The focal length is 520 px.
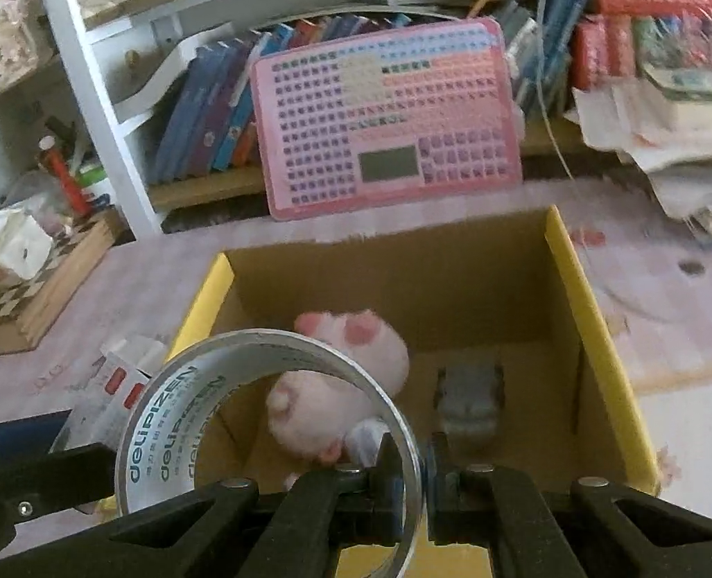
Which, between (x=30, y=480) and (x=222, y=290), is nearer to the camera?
(x=30, y=480)

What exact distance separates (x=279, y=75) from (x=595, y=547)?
0.65 metres

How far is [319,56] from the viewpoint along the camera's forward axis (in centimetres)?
60.3

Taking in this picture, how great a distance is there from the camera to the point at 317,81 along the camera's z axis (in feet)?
2.00

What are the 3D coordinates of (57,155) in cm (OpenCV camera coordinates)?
(-47.1, -21.3, 69.8)

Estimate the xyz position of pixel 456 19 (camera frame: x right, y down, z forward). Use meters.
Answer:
(0.117, -0.338, 0.576)

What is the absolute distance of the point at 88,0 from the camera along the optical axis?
0.54 m

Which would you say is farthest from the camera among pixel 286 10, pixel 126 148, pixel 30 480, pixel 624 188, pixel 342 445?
pixel 286 10

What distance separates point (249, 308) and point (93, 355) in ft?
0.83

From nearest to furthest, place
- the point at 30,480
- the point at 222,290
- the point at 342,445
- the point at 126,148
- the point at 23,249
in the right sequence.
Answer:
the point at 30,480, the point at 342,445, the point at 222,290, the point at 23,249, the point at 126,148

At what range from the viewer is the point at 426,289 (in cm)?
36.9

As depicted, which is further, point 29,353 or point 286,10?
point 286,10

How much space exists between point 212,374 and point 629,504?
4.07 inches

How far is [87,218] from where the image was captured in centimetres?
74.1

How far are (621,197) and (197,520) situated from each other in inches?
23.25

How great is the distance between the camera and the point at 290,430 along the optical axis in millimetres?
313

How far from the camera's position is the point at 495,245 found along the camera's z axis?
34.2cm

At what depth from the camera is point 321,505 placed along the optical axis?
79 millimetres

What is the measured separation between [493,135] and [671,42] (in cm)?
30.6

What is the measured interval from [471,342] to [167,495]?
300 millimetres

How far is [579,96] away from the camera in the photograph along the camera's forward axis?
1.914 feet

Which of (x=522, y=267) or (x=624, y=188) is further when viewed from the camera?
(x=624, y=188)

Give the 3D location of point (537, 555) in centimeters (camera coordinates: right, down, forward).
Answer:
(2.4, 3.6, 6.0)
